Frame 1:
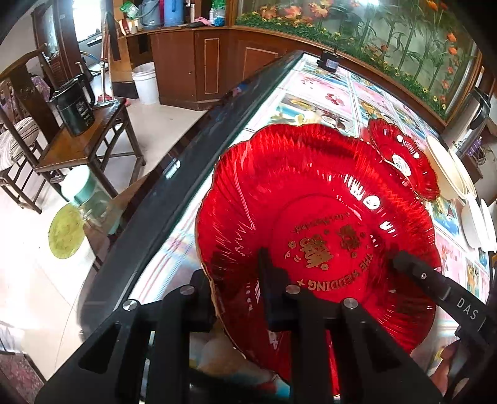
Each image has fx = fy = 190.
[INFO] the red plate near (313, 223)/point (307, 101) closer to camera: the red plate near (313, 223)
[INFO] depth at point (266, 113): 0.231 m
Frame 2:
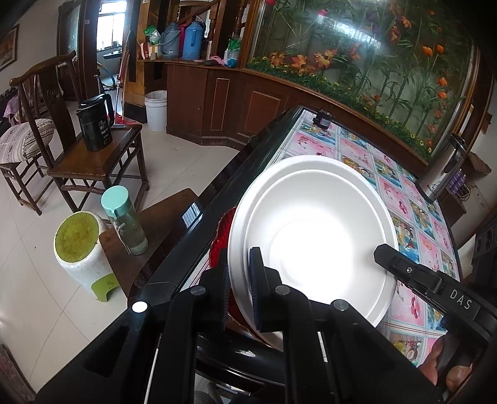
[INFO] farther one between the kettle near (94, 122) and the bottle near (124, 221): the kettle
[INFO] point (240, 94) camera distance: 1.345 m
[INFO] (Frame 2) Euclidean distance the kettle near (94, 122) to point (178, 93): 0.962 m
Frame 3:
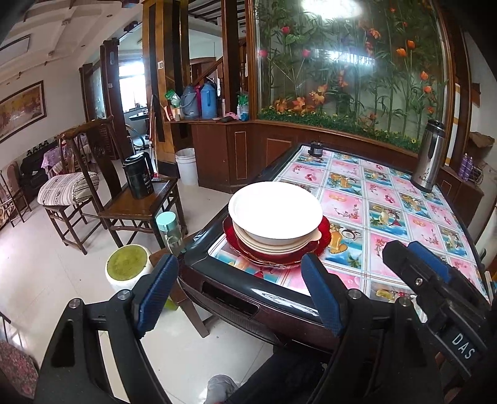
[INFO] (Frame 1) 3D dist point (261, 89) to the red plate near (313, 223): 0.234 m
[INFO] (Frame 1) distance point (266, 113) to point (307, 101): 0.096 m
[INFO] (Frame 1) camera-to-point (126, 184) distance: 1.001 m
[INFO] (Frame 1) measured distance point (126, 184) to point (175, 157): 1.022 m
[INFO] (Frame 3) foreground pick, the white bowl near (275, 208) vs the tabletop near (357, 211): the white bowl
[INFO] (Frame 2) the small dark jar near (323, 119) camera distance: 0.566 m
